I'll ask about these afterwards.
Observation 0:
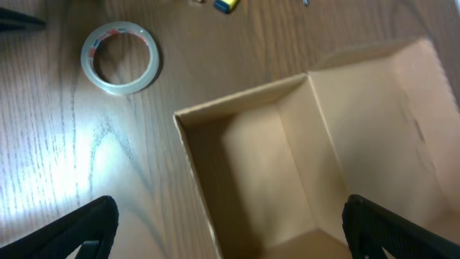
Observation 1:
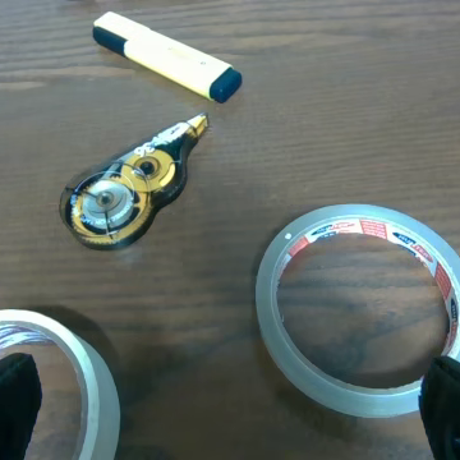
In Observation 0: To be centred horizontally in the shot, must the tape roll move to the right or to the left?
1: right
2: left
1
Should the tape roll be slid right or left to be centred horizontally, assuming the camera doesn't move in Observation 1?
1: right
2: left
2
